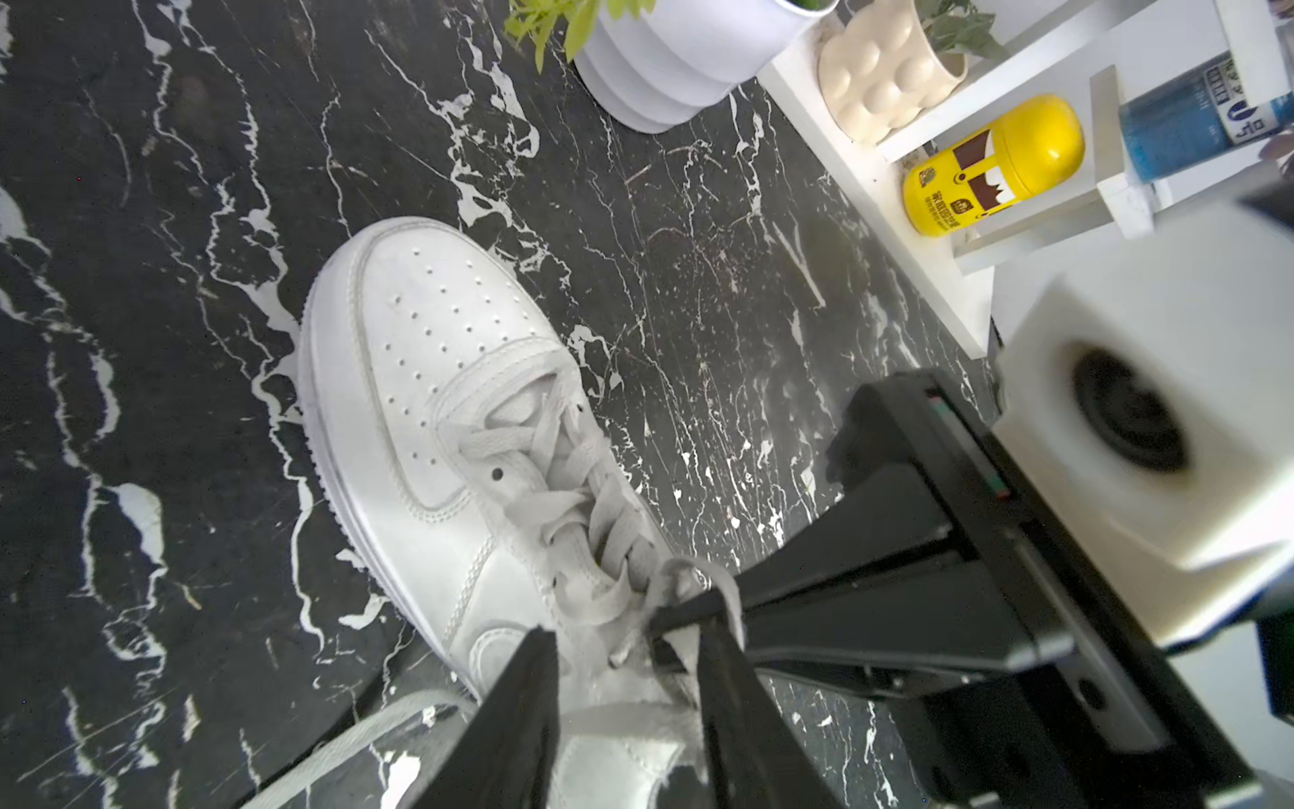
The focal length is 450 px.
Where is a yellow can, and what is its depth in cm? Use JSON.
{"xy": [1022, 156], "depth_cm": 37.5}
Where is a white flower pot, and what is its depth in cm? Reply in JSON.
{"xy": [883, 74], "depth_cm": 36.6}
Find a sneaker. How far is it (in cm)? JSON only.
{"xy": [501, 529], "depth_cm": 14.7}
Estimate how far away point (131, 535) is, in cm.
14.9
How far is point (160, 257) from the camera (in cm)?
16.4
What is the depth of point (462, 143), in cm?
23.3
